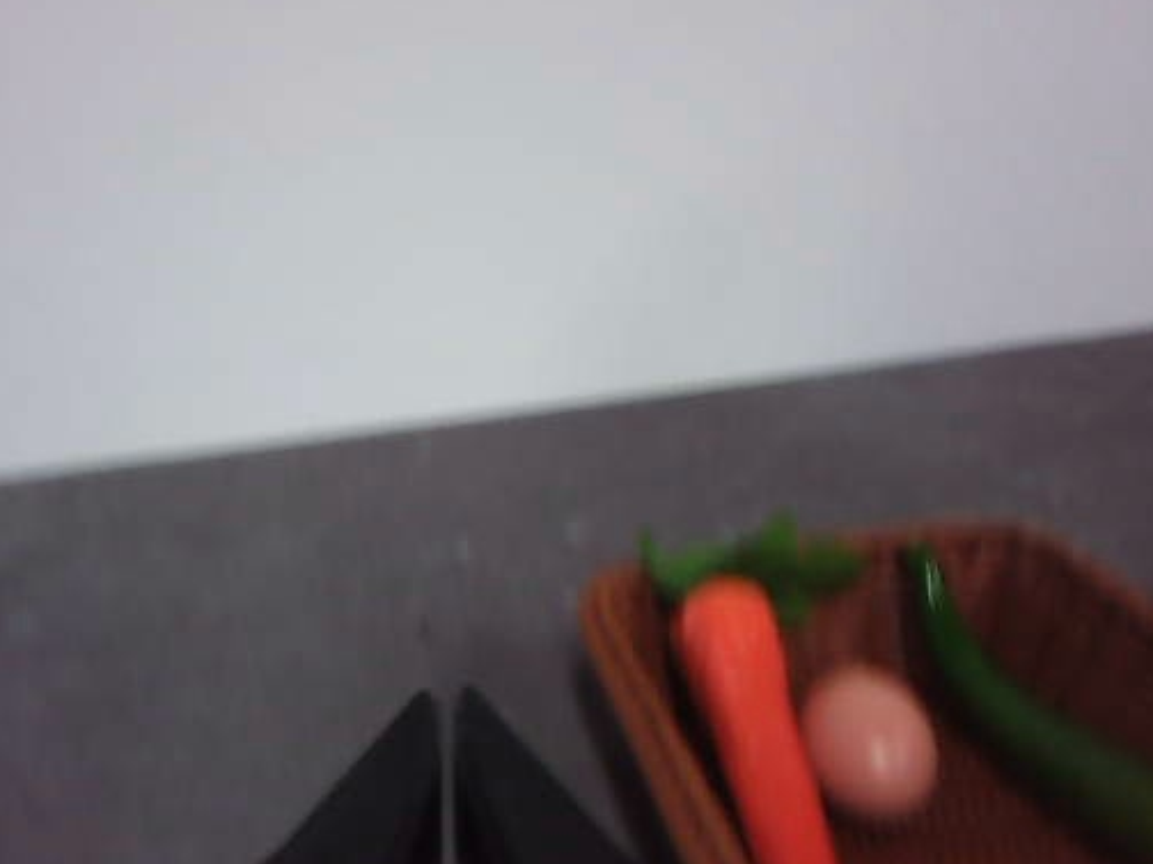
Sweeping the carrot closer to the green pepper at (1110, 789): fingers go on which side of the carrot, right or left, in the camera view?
left
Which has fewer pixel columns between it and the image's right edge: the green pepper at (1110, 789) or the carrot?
the green pepper
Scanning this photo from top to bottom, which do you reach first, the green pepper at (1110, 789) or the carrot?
the carrot
